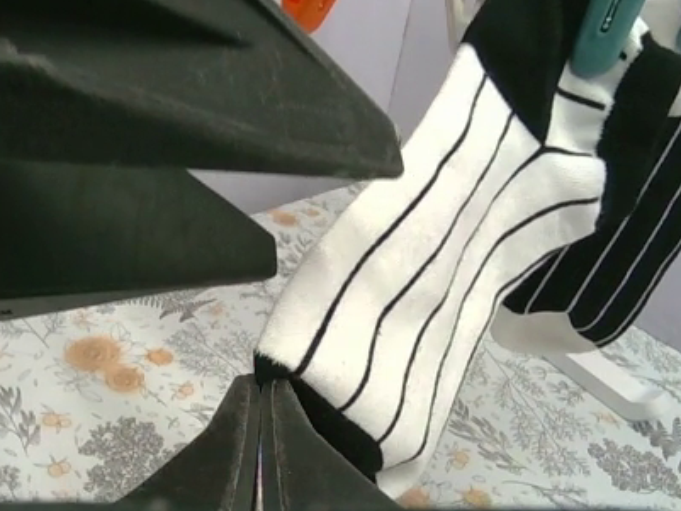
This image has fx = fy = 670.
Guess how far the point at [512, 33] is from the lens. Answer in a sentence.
Looking through the camera, the point at [512, 33] is about 0.203 metres away.
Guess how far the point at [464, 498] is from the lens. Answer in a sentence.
Looking through the camera, the point at [464, 498] is about 0.482 metres away.
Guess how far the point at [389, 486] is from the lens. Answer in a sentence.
Looking through the camera, the point at [389, 486] is about 0.160 metres away.
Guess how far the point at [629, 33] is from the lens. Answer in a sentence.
Looking through the camera, the point at [629, 33] is about 0.211 metres away.
